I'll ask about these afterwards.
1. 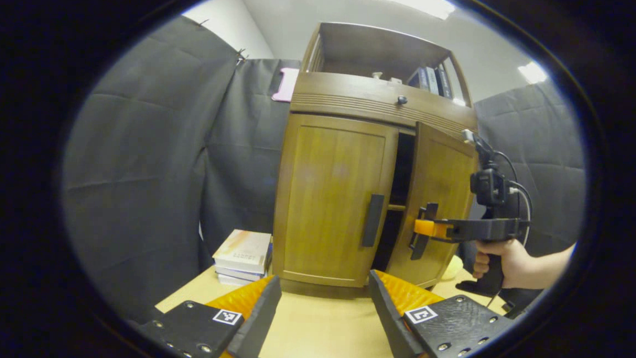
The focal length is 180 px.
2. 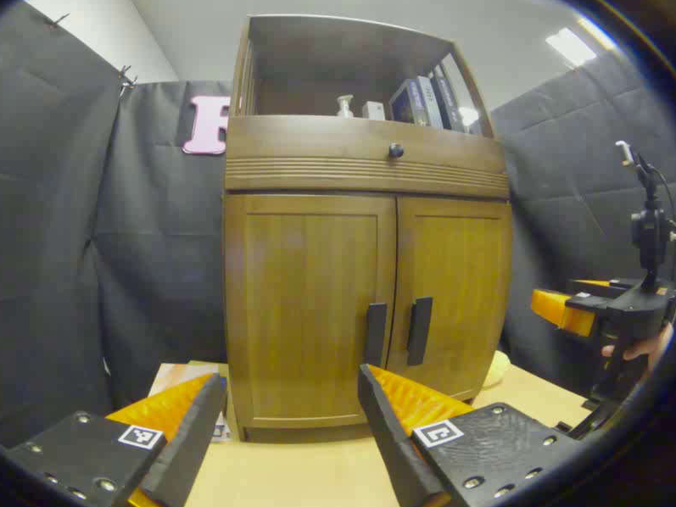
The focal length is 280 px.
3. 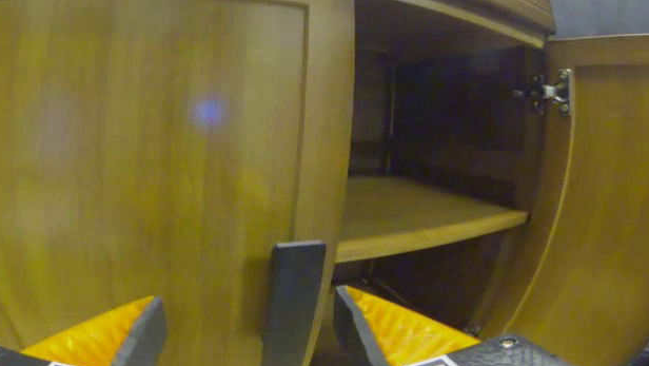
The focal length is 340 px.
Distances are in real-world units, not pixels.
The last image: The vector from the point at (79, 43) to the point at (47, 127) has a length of 4.0 centimeters.
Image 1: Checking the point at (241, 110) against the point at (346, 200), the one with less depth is the point at (346, 200).
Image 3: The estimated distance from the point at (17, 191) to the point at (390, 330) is 16.2 centimeters.
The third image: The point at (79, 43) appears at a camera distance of 9.2 centimeters.
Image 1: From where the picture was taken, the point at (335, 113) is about 30.3 centimeters away.
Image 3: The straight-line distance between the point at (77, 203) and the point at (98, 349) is 6.9 centimeters.
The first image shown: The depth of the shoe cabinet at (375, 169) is 30.2 centimeters.
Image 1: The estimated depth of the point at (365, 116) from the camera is 29.6 centimeters.
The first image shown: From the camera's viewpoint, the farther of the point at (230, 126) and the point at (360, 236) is the point at (230, 126).
